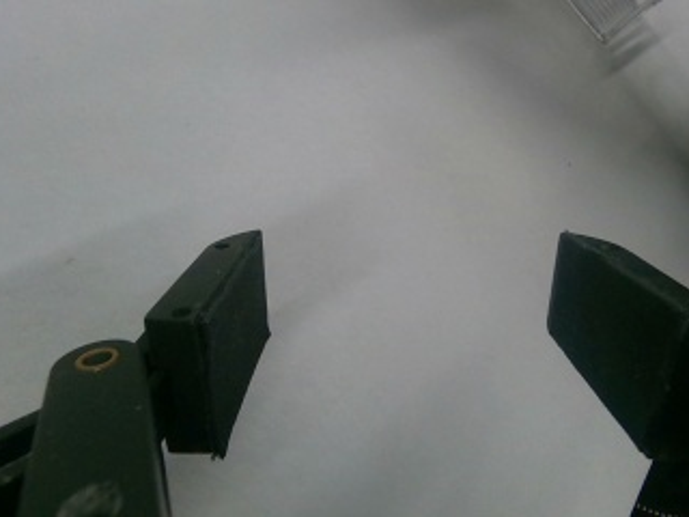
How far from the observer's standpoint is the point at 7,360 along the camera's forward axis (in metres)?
0.12

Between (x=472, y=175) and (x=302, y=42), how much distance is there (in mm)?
93

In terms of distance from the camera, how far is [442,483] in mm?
150

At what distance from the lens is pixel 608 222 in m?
0.24

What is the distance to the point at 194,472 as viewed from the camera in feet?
0.40

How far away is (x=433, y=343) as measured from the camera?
168 mm

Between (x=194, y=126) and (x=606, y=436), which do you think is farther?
(x=606, y=436)

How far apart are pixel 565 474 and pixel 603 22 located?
0.30 meters

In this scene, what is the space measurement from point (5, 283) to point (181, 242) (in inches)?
1.75

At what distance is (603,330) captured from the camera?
8.7cm

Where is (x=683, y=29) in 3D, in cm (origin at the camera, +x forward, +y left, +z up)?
(38.6, -29.0, 19.6)

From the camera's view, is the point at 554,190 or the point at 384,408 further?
the point at 554,190

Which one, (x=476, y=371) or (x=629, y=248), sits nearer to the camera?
(x=476, y=371)

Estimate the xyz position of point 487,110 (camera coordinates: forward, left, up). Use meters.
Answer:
(0.231, -0.072, 0.074)

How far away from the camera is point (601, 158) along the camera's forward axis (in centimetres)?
26.1

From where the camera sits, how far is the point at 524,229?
211 mm

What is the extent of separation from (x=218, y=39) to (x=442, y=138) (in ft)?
0.33

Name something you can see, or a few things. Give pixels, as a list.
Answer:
- clear plastic tray (612, 11)
